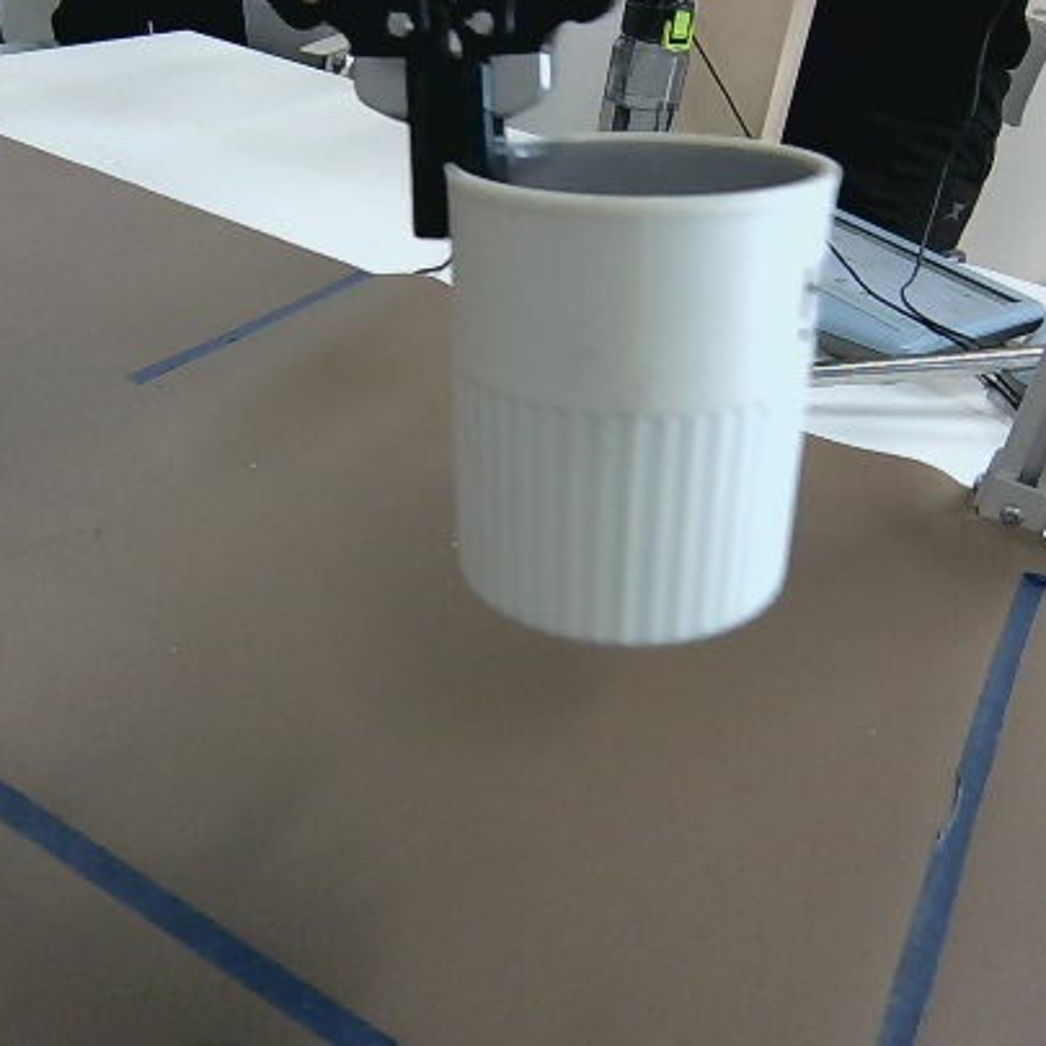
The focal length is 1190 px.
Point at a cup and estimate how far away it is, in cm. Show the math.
Pixel: (677, 453)
Edges: (455, 389), (804, 389)
Apparent span = 804 - 455 = 349 px
Real span ≈ 8.7 cm
Distance = focal length · real span / apparent span = 1190 · 8.7 / 349 = 29.7 cm
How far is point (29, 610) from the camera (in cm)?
42.1
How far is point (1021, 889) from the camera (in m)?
0.372
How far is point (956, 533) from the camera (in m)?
0.551
